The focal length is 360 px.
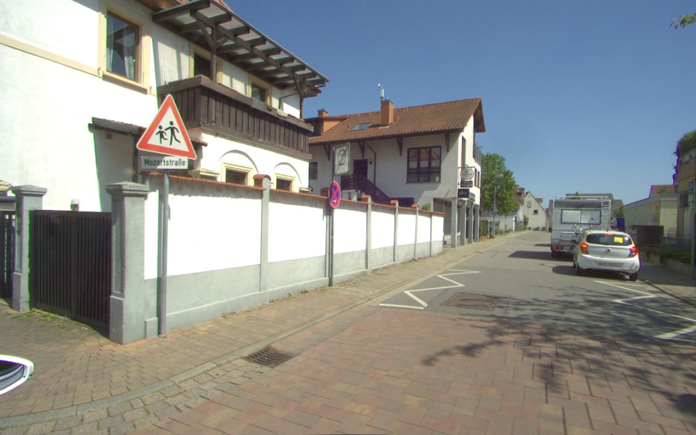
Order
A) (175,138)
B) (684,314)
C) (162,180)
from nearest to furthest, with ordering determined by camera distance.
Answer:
(175,138), (684,314), (162,180)

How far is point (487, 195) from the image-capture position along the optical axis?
166 ft

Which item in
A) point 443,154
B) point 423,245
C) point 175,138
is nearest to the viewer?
point 175,138

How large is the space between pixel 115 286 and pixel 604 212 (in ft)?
58.6

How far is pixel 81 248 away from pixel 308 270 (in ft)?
13.4

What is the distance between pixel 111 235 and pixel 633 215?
6162cm

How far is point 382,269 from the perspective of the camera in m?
11.3

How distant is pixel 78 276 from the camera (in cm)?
512

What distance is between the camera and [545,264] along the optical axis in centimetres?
1512

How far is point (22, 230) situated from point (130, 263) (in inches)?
155

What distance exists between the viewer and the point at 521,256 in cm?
1863

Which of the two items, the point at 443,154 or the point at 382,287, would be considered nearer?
the point at 382,287

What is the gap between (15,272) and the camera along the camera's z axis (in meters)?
6.62

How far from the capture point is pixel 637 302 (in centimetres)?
777

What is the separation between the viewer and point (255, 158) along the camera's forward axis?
9994 millimetres

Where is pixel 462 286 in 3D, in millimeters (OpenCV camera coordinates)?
(2903, 1548, 9108)

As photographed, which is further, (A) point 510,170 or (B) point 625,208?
(B) point 625,208

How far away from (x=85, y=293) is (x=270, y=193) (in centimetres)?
316

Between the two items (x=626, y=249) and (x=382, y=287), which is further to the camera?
(x=626, y=249)

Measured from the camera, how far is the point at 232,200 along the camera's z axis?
227 inches

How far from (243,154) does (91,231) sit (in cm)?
514

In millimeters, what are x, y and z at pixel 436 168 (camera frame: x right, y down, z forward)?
(5659, -3447, 22810)

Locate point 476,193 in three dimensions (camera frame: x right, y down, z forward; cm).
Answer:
(1001, -228, 2789)
